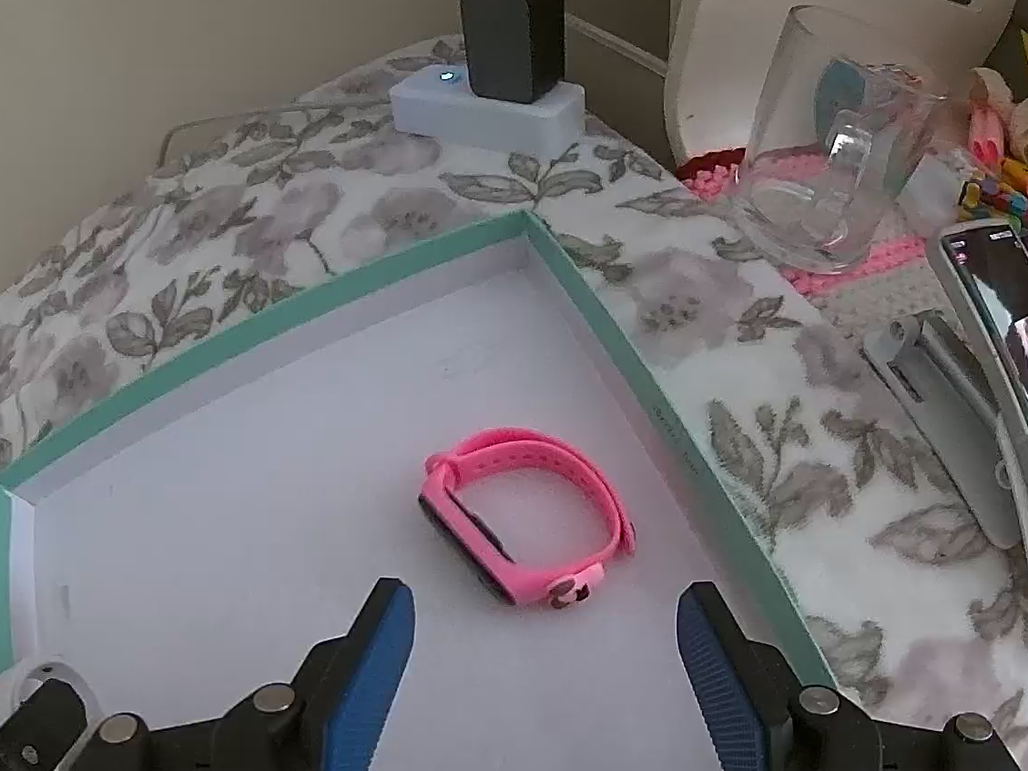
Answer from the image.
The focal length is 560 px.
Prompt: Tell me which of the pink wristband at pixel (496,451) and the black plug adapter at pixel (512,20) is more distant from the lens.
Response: The black plug adapter

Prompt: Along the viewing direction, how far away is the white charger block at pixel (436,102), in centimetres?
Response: 28 cm

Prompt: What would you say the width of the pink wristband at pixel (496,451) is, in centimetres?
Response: 6 cm

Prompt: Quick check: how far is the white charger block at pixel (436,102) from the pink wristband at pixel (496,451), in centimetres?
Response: 23 cm

